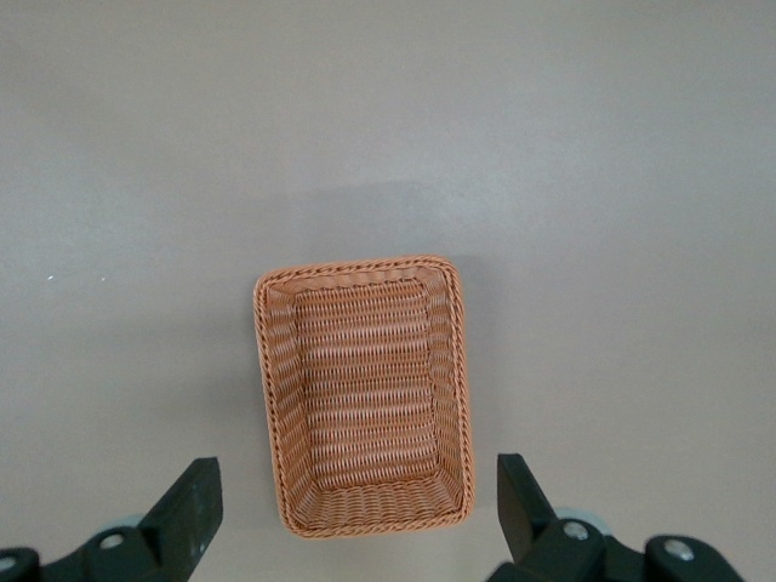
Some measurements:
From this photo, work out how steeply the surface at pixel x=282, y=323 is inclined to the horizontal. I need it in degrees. Roughly 67°.
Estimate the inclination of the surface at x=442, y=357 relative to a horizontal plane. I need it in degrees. Roughly 65°.
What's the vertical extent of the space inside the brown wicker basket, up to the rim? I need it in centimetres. Roughly 6.1 centimeters.
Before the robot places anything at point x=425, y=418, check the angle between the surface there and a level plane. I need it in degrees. Roughly 2°.
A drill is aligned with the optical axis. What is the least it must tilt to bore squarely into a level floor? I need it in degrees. Roughly 6°.
